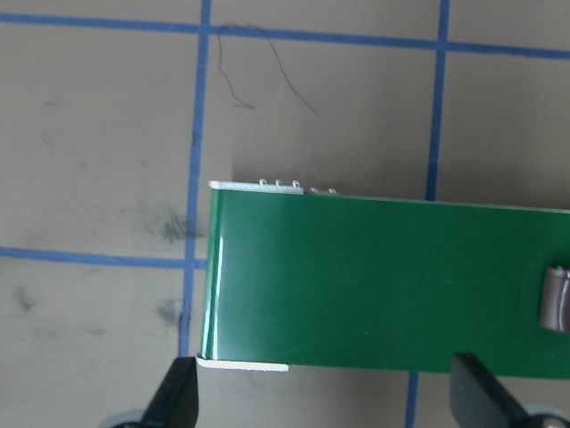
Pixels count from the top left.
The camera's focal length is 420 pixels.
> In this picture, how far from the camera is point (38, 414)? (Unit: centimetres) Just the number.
43.4
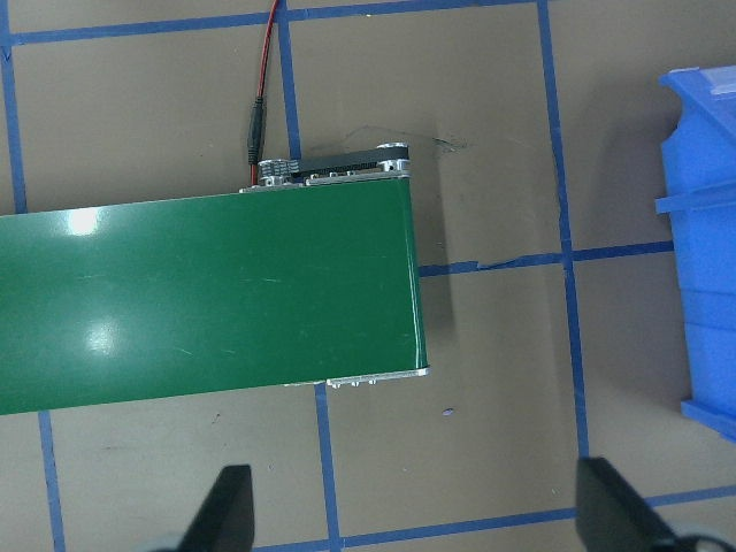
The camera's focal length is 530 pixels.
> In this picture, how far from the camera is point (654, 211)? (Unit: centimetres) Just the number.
49.1
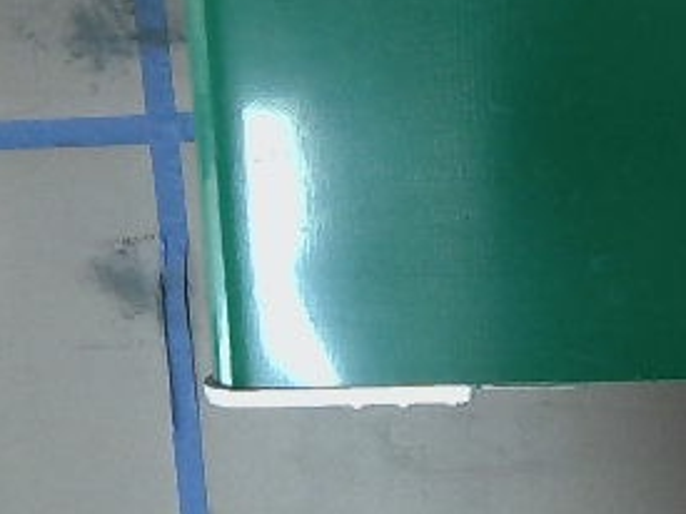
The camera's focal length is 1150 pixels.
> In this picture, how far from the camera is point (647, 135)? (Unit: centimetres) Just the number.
32.5
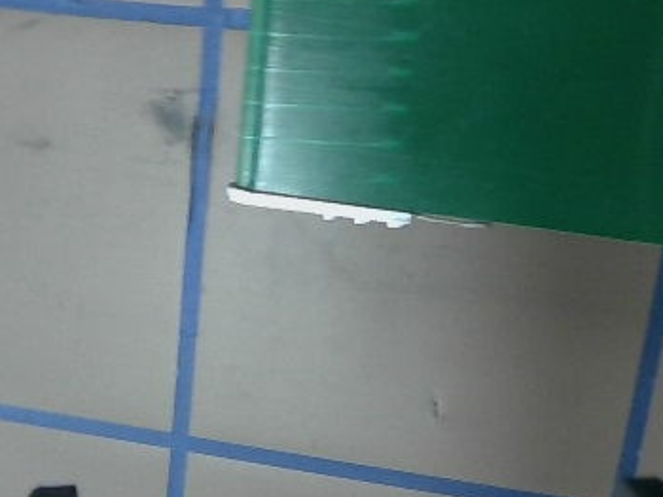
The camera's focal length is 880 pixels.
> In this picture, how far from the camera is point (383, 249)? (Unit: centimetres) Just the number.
45.5
